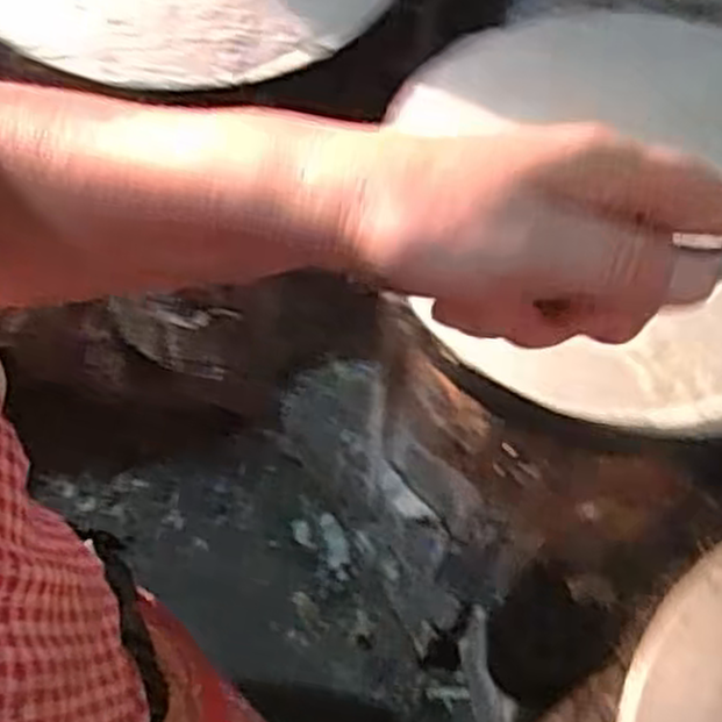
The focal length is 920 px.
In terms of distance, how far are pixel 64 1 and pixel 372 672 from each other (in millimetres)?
993

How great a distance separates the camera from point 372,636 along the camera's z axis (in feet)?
4.561

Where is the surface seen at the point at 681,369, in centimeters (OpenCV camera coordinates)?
(21.5, 0.8, 62.7)

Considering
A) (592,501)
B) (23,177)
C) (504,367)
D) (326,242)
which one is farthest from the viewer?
(592,501)

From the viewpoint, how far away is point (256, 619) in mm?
1422

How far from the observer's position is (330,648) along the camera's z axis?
139.3cm

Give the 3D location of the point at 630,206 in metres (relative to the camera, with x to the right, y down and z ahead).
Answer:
(0.081, -0.045, 0.284)

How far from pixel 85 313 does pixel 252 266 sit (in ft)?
3.134

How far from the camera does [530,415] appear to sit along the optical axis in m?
0.638

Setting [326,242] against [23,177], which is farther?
[23,177]

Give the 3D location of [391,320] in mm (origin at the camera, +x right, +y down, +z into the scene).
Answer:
(22, -27, 691)

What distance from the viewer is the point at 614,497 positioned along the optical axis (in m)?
0.725

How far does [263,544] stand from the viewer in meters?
1.461

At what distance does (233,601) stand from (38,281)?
1.142m

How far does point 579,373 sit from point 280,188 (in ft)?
1.237

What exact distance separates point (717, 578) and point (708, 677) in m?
0.061

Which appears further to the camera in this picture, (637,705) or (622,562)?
(622,562)

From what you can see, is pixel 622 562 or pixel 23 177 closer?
pixel 23 177

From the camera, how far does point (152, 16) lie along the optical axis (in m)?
0.806

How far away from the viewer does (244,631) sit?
1.414 metres

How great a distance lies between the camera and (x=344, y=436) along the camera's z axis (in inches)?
45.21

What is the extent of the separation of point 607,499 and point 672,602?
18.6 cm

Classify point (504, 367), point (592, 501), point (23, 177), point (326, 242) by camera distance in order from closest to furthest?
point (326, 242), point (23, 177), point (504, 367), point (592, 501)
